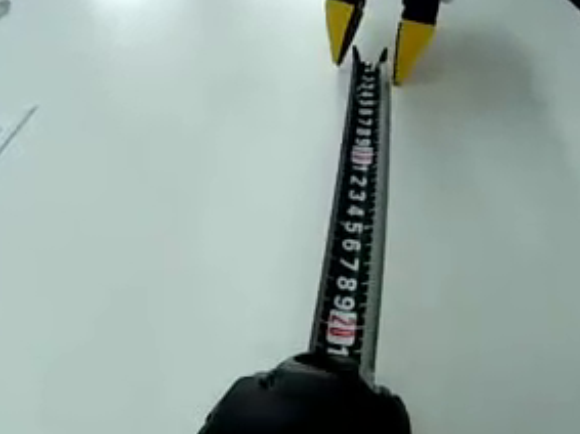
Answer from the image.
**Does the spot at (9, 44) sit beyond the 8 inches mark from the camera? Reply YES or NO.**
YES

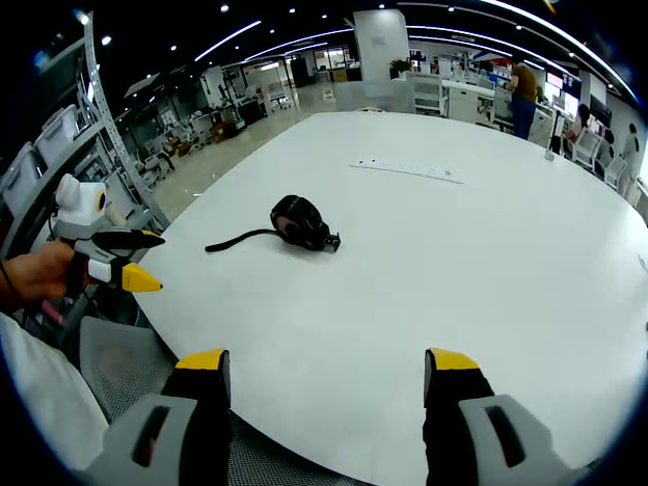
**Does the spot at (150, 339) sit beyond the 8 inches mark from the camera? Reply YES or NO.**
YES

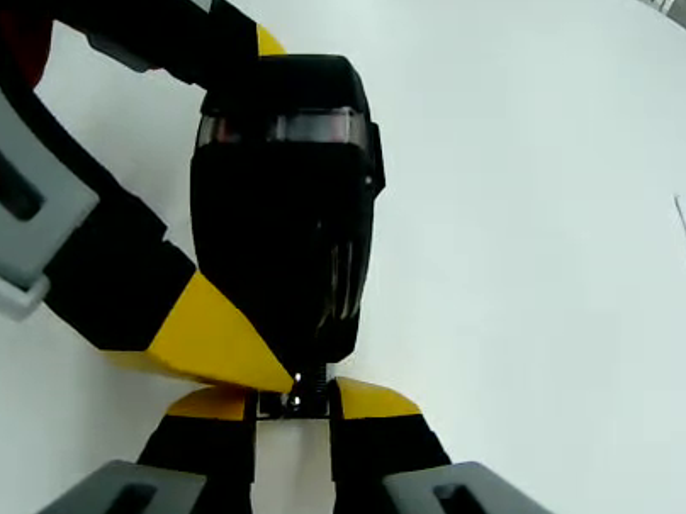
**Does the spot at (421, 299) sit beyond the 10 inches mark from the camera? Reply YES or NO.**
NO

